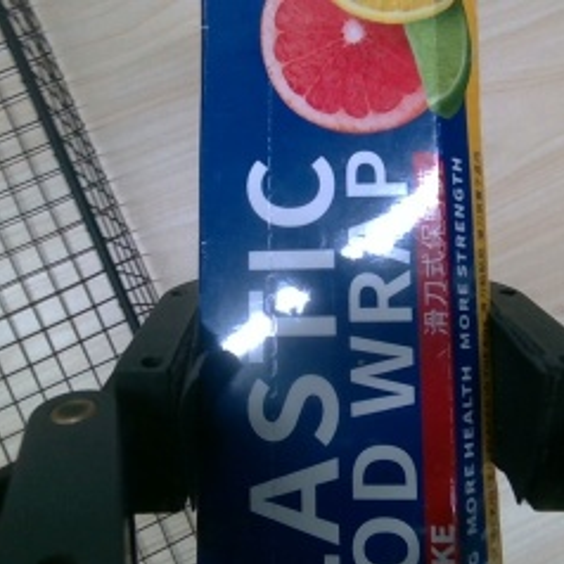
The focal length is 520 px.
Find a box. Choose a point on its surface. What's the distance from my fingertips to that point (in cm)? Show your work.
Where the fingertips would meet: pixel (333, 318), depth ≈ 11.4 cm
Box: pixel (347, 475), depth ≈ 6.9 cm
Ahead = object depth − fingertip depth = 6.9 − 11.4 = -4.5 cm
Right of the fingertips ≈ -0.2 cm
Down from the fingertips ≈ 1.8 cm
Distance = √(ahead² + right² + down²) = √((-4.5)² + (-0.2)² + 1.8²) = 4.9 cm
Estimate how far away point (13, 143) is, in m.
0.24
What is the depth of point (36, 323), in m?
0.24
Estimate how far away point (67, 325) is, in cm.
23.9
